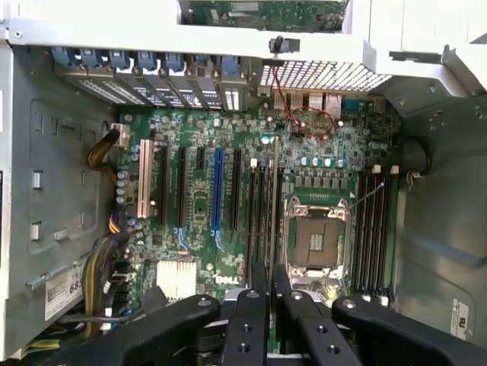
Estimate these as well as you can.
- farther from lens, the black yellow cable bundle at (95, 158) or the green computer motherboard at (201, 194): green computer motherboard
